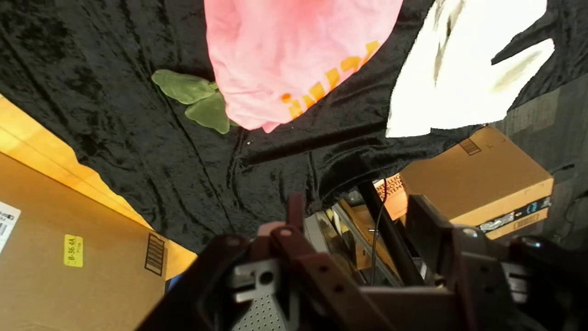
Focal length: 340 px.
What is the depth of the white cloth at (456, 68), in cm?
52.1
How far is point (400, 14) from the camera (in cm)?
45.8
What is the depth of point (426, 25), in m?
0.47
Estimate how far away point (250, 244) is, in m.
0.12
